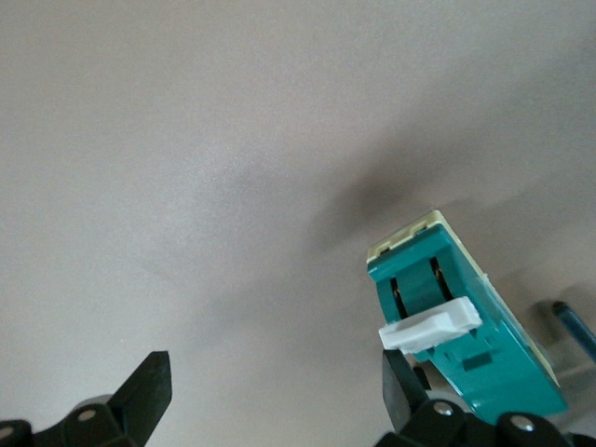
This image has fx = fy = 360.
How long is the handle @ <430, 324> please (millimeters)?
43 millimeters
